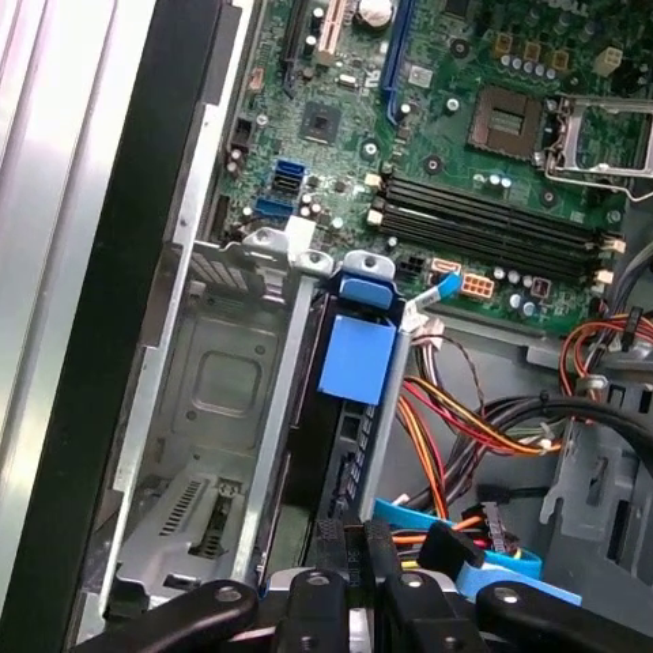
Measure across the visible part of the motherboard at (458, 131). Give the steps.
Physical size ≈ 23.0 cm
Edges: (245, 80), (614, 169)
Size in the image = √((614 − 245)² + (169 − 80)²) = 380 px
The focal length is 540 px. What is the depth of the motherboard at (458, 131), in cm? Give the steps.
Depth = focal length × physical size / size in the image = 540 × 23.0 / 380 = 32.7 cm
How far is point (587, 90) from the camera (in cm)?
34.1
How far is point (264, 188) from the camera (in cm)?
32.2
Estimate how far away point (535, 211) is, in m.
0.33
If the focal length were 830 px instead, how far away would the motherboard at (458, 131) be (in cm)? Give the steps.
Depth = focal length × physical size / size in the image = 830 × 23.0 / 380 = 50.2 cm
